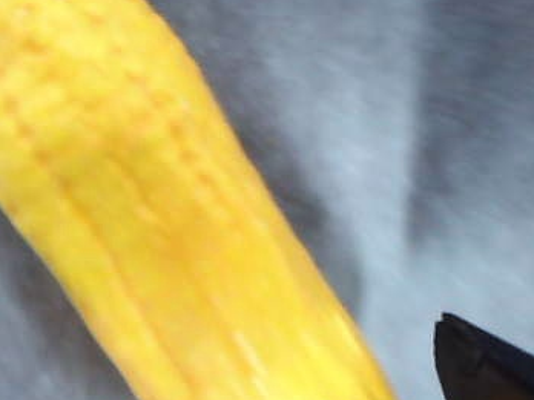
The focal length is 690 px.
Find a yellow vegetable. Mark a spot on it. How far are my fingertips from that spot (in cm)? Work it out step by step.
Where the fingertips would meet: pixel (206, 340), depth ~ 13.3 cm
Yellow vegetable: pixel (80, 108), depth ~ 10.5 cm
Forward = object depth - fingertip depth = 10.5 - 13.3 = -2.8 cm
Right of the fingertips ~ -1.9 cm
Down from the fingertips ~ -4.1 cm
Total distance = sqrt(forward**2 + right**2 + down**2) = sqrt((-2.8)**2 + (-1.9)**2 + (-4.1)**2) = 5.3 cm
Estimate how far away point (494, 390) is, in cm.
10.0
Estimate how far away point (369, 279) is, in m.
0.160
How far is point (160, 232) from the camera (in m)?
0.107
